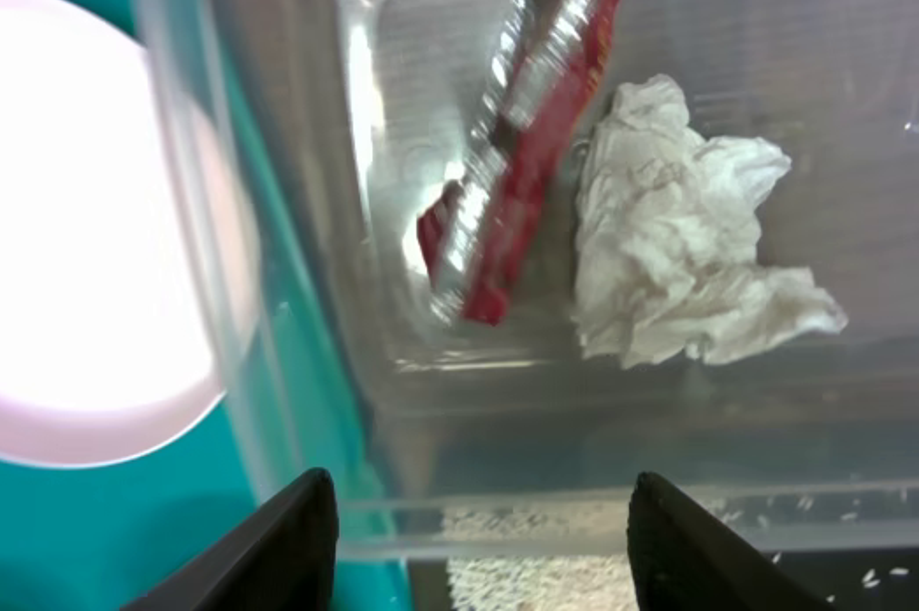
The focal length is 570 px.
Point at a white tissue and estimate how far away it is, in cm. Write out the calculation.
Location: (679, 295)
Opposite edges: (645, 84), (722, 362)
Apparent size = √((722 − 645)² + (362 − 84)²) = 288 px
Actual size ≈ 9.4 cm
Distance = focal length × actual size / apparent size = 570 × 9.4 / 288 = 18.6 cm
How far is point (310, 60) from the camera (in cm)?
20.8
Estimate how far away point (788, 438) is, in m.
0.235
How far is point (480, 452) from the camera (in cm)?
24.5
